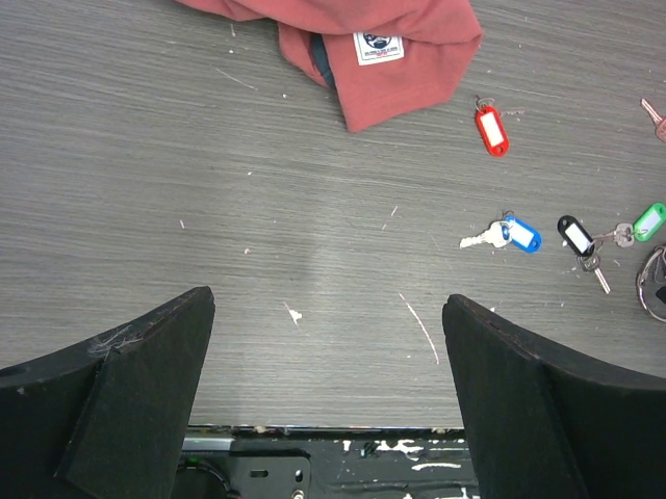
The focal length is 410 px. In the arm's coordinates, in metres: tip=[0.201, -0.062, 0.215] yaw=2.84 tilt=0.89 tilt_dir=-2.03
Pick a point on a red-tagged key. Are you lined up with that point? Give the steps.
Red-tagged key: pixel (489, 122)
Where the gripper would land if it went straight down: (284, 270)
Offset right in the picture ≈ 0.189 m
Offset up in the picture ≈ 0.139 m
Picture right, in the arm's axes = (cos(yaw), sin(yaw)) = (cos(2.84), sin(2.84)) = (-0.955, 0.297)
Picture up, in the arm's axes = (-sin(yaw), cos(yaw)) = (-0.297, -0.955)
Move = offset right · picture right + offset up · picture up = 0.189 · (-0.955, 0.297) + 0.139 · (-0.297, -0.955) = (-0.222, -0.077) m
Target = tip + move = (0.201, -0.062) + (-0.222, -0.077) = (-0.021, -0.139) m
Distance to move = √((-0.222)² + (-0.077)²) = 0.235 m
Lined up (within 0.02 m)? 0.235 ≥ 0.02, so no
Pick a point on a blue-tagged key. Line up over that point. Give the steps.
Blue-tagged key: pixel (526, 238)
Where the gripper would land if it went straight down: (284, 270)
Offset right in the picture ≈ 0.232 m
Offset up in the picture ≈ 0.029 m
Picture right, in the arm's axes = (cos(yaw), sin(yaw)) = (cos(2.84), sin(2.84)) = (-0.955, 0.297)
Picture up, in the arm's axes = (-sin(yaw), cos(yaw)) = (-0.297, -0.955)
Move = offset right · picture right + offset up · picture up = 0.232 · (-0.955, 0.297) + 0.029 · (-0.297, -0.955) = (-0.230, 0.041) m
Target = tip + move = (0.201, -0.062) + (-0.230, 0.041) = (-0.029, -0.021) m
Distance to move = √((-0.230)² + 0.041²) = 0.234 m
Lined up already (within 0.02 m)? 0.234 ≥ 0.02, so no
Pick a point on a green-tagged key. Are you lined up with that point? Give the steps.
Green-tagged key: pixel (650, 220)
Where the gripper would land if it went straight down: (284, 270)
Offset right in the picture ≈ 0.378 m
Offset up in the picture ≈ 0.050 m
Picture right, in the arm's axes = (cos(yaw), sin(yaw)) = (cos(2.84), sin(2.84)) = (-0.955, 0.297)
Picture up, in the arm's axes = (-sin(yaw), cos(yaw)) = (-0.297, -0.955)
Move = offset right · picture right + offset up · picture up = 0.378 · (-0.955, 0.297) + 0.050 · (-0.297, -0.955) = (-0.376, 0.065) m
Target = tip + move = (0.201, -0.062) + (-0.376, 0.065) = (-0.175, 0.003) m
Distance to move = √((-0.376)² + 0.065²) = 0.382 m
Lined up (within 0.02 m)? 0.382 ≥ 0.02, so no
